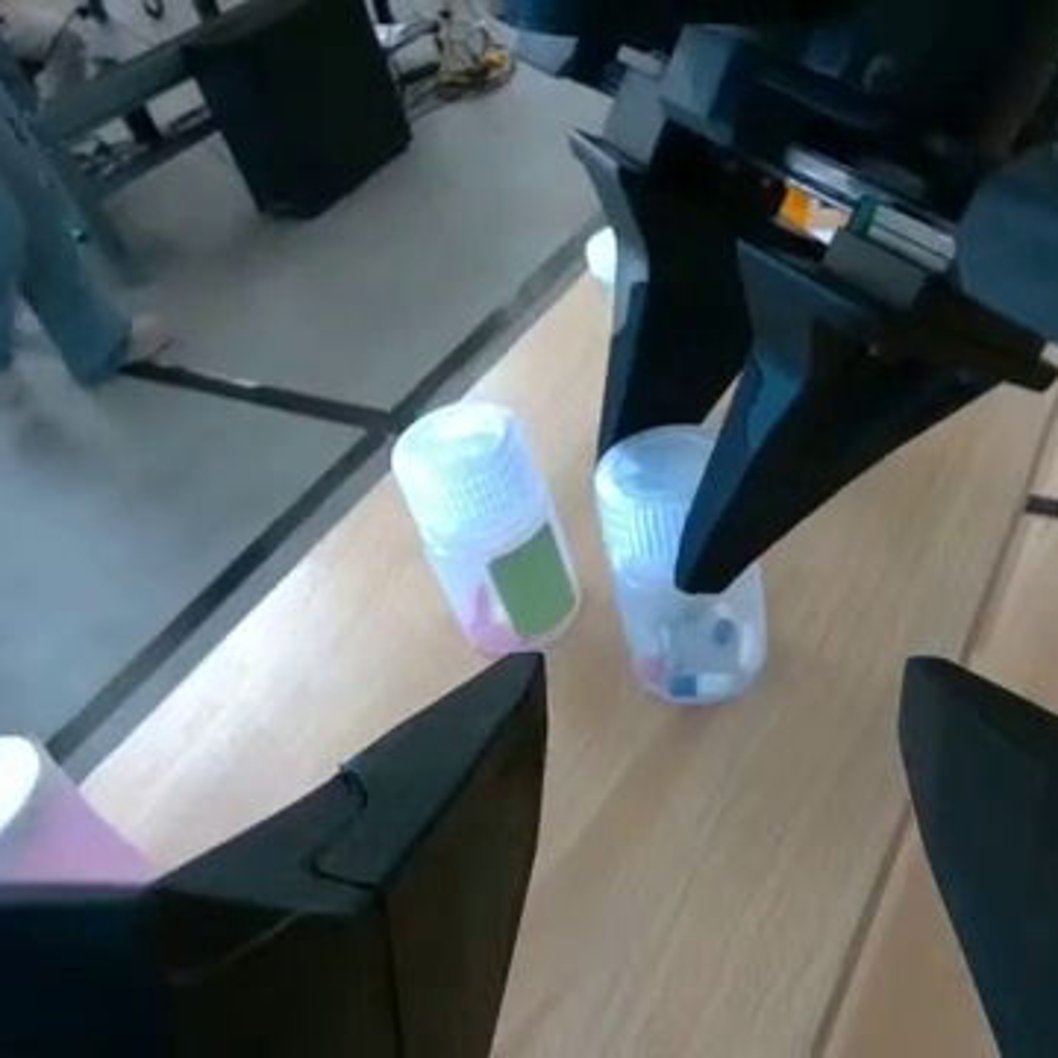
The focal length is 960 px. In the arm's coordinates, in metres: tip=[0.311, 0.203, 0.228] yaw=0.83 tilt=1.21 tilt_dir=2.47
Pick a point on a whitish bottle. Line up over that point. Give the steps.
Whitish bottle: pixel (700, 645)
Where the gripper would land: (818, 1039)
Gap right in the picture ≈ -0.016 m
Gap up in the picture ≈ 0.079 m
Picture right, in the arm's axes = (cos(yaw), sin(yaw)) = (cos(0.83), sin(0.83)) = (0.675, 0.738)
Picture up, in the arm's axes = (-sin(yaw), cos(yaw)) = (-0.738, 0.675)
Move = gap right * picture right + gap up * picture up = -0.016 * (0.675, 0.738) + 0.079 * (-0.738, 0.675) = (-0.069, 0.042) m
Target = tip + move = (0.311, 0.203) + (-0.069, 0.042) = (0.242, 0.245) m
Distance to move = sqrt((-0.069)^2 + 0.042^2) = 0.081 m
Lined up to begin with (within 0.02 m)? 0.081 >= 0.02, so no
